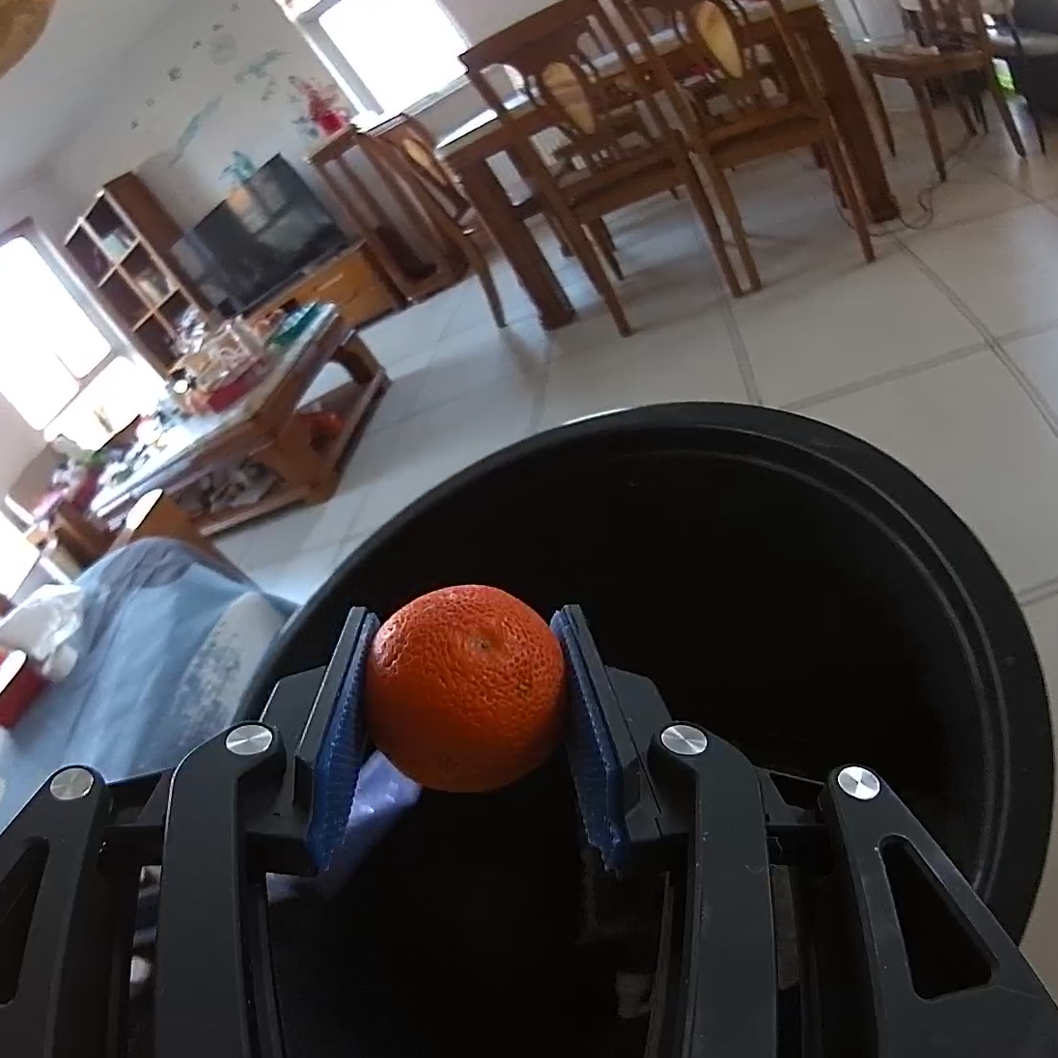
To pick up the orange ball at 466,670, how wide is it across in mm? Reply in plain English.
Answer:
The real width of the orange ball at 466,670 is roughly 39 mm.
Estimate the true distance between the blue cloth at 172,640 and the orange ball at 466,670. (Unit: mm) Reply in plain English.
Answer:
The distance from the blue cloth at 172,640 to the orange ball at 466,670 is 331 mm.
